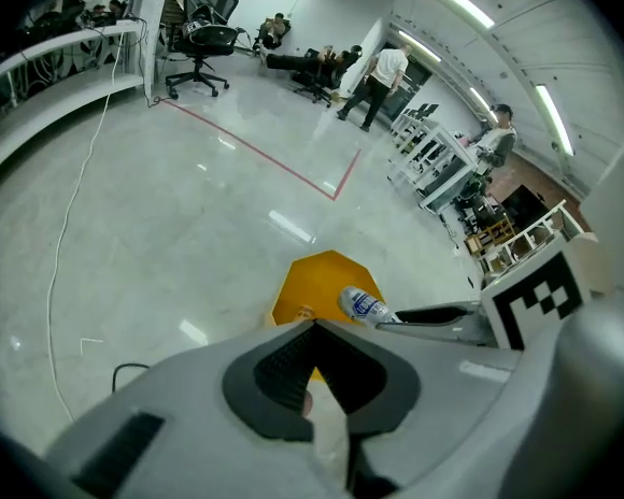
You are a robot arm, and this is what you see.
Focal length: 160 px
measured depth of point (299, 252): 25 inches
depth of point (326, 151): 47 inches
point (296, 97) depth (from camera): 73 inches
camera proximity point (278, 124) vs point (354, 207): point (354, 207)
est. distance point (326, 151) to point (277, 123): 19 inches
